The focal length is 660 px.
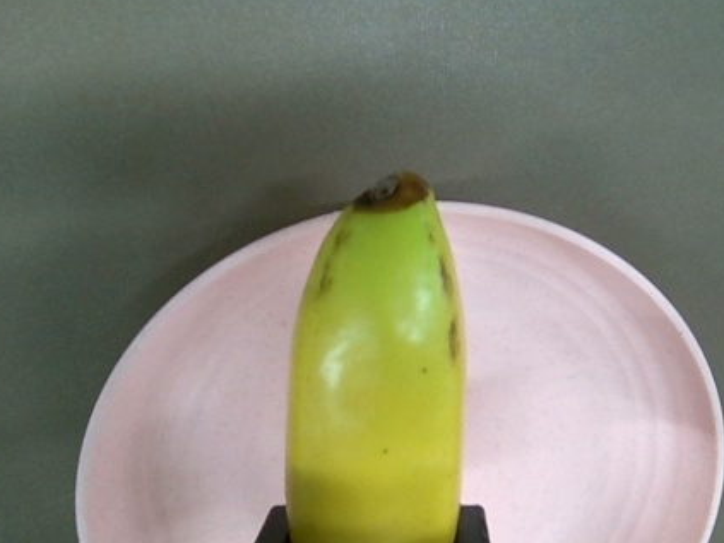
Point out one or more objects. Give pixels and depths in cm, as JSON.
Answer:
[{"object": "pale pink plate", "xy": [587, 401], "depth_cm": 21.0}, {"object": "yellow banana", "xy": [377, 382], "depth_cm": 12.8}]

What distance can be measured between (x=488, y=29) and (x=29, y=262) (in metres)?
0.145

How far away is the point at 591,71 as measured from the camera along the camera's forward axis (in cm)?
18.7

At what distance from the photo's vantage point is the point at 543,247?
0.184 m

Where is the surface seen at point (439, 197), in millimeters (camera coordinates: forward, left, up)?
(196, -23, 22)

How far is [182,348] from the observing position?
0.191 metres

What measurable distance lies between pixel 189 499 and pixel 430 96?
144mm

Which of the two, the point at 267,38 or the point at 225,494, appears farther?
the point at 225,494

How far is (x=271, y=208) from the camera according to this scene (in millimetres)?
194

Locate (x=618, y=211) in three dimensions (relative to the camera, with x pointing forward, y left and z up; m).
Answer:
(0.199, -0.079, 0.019)

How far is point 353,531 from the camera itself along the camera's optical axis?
0.131 metres

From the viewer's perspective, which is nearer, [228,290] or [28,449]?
[228,290]

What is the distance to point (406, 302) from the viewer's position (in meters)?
0.128

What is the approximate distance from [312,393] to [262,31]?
0.101 m

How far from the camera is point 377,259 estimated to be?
0.130 metres

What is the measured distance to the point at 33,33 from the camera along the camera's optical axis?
179 mm

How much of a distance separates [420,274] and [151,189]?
3.77 inches

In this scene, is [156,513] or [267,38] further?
[156,513]
